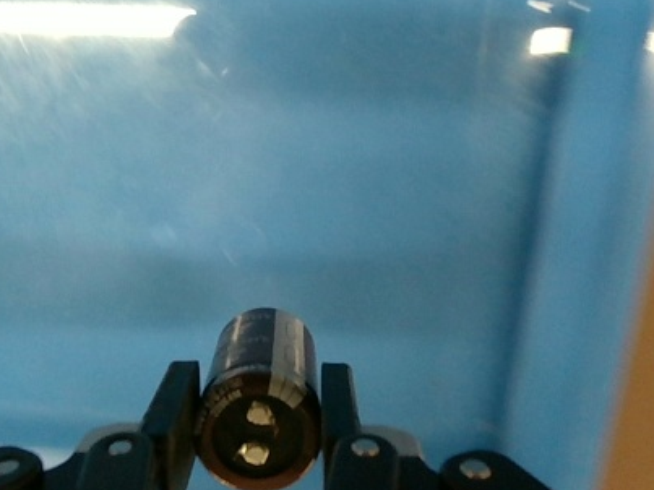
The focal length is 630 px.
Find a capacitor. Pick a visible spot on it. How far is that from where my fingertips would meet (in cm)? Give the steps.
Where the fingertips would meet: at (257, 421), depth ≈ 16.4 cm
Capacitor: at (257, 429), depth ≈ 14.2 cm
Forward = object depth − fingertip depth = 14.2 − 16.4 = -2.2 cm
Right of the fingertips ≈ 0.1 cm
Down from the fingertips ≈ -0.7 cm
Distance = √(forward² + right² + down²) = √((-2.2)² + 0.1² + (-0.7)²) = 2.3 cm
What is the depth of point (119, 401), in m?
0.25
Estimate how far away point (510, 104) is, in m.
0.23
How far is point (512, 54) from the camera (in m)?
0.23
